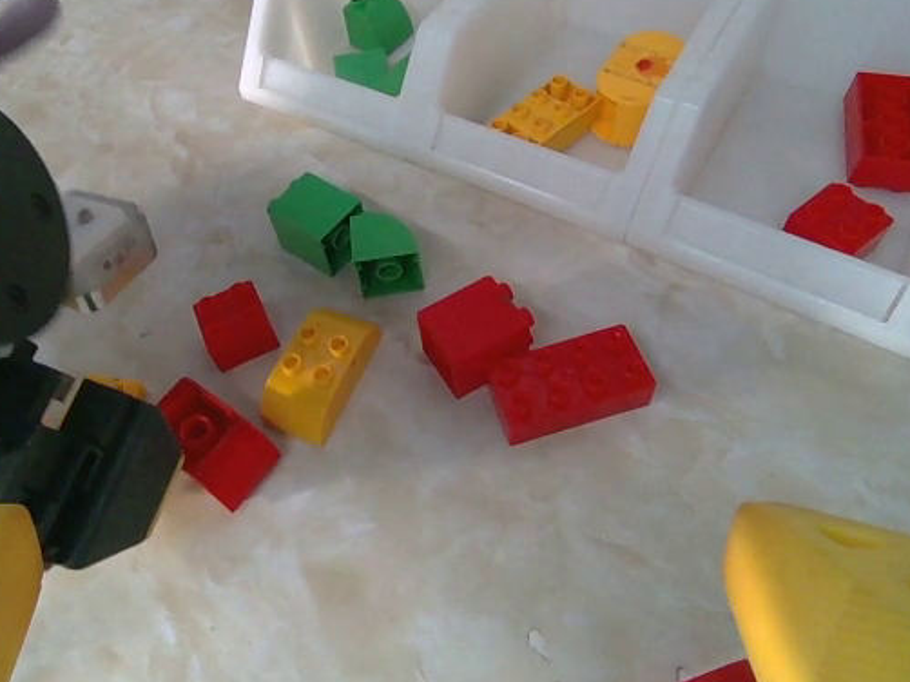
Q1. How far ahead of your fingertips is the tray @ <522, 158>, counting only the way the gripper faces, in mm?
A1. 264 millimeters

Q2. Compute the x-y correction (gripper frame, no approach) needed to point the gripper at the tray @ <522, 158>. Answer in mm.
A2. right by 70 millimeters, then down by 29 millimeters

